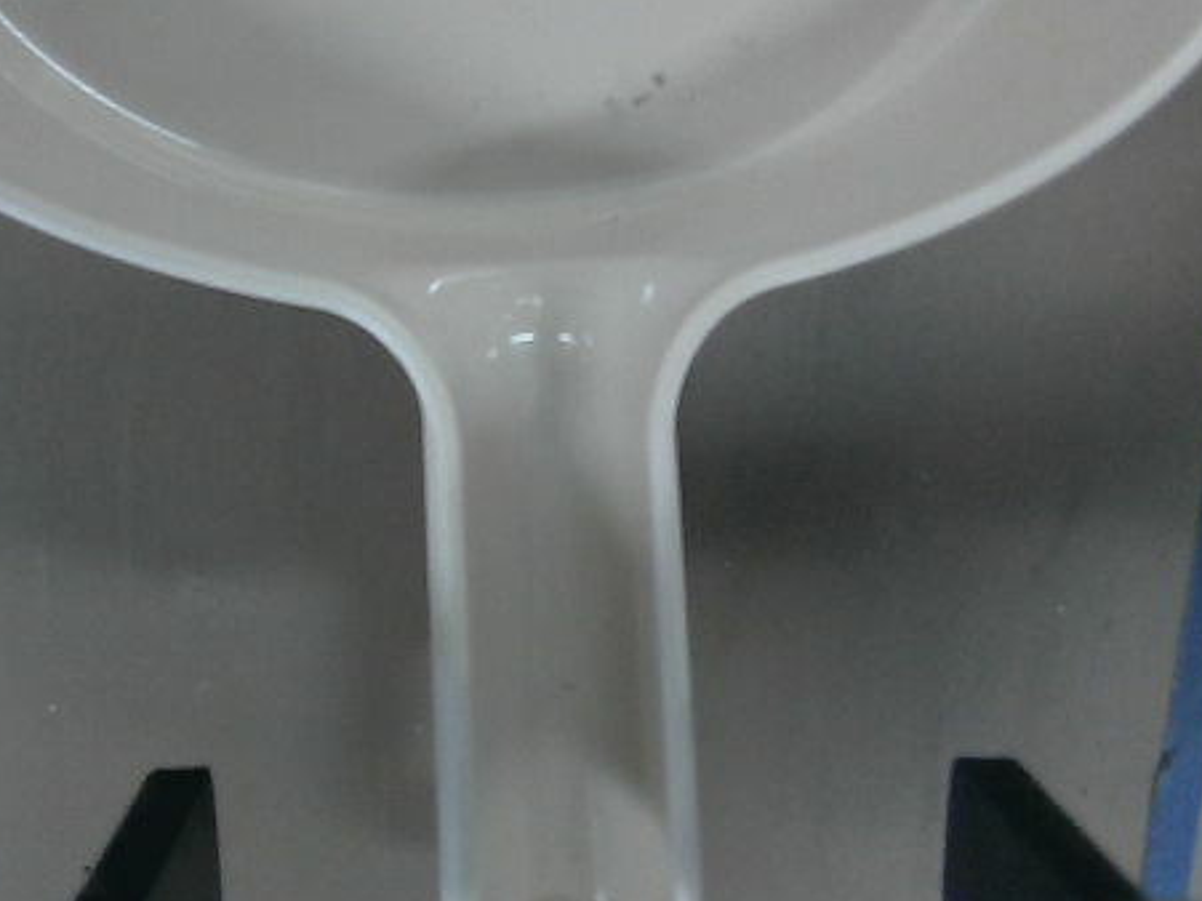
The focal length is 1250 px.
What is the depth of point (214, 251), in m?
0.16
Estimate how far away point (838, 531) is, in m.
0.23
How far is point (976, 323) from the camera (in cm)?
21.8
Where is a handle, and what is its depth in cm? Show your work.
Location: (555, 531)
Opposite edges: (437, 706), (685, 695)
Size in the image = √((685 − 437)² + (706 − 695)²) = 248 px
Physical size ≈ 3.1 cm
Distance from the camera = focal length × physical size ÷ size in the image = 1250 × 3.1 ÷ 248 = 15.6 cm
